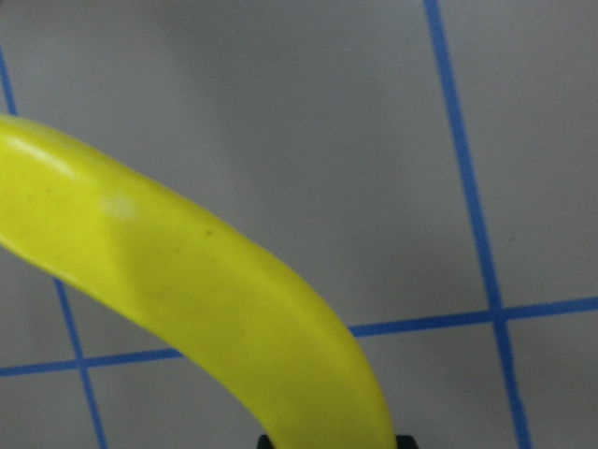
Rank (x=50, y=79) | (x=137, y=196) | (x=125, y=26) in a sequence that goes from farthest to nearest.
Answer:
1. (x=50, y=79)
2. (x=125, y=26)
3. (x=137, y=196)

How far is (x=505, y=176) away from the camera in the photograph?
0.318 metres

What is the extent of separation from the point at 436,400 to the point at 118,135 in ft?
1.184

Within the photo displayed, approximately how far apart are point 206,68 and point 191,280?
1.009 ft

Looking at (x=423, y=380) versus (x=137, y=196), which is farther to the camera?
(x=423, y=380)

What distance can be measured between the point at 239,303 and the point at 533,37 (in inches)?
12.13

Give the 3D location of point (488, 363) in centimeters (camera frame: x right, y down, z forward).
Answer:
(14.7, 10.9, 33.6)

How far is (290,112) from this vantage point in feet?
1.162

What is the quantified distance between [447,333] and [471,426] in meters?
0.078

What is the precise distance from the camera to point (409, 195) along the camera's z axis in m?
0.337

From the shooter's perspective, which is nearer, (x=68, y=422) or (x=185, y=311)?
(x=185, y=311)

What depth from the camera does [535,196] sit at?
1.031 ft

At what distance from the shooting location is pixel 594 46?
29.5 cm

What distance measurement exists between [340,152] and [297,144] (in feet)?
0.119

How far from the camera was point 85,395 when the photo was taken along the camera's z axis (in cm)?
43.9

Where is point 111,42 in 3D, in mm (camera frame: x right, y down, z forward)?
(-170, -163, 389)

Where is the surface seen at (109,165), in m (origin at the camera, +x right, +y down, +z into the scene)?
(-0.047, -0.014, 0.107)

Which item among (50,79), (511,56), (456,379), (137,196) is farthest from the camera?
(50,79)

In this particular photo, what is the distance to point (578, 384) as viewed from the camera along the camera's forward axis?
0.320m

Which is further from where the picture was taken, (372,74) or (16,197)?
(372,74)

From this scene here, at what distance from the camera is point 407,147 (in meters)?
0.333

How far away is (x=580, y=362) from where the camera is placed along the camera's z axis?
31.9 cm

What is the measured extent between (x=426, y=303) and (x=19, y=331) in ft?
1.358
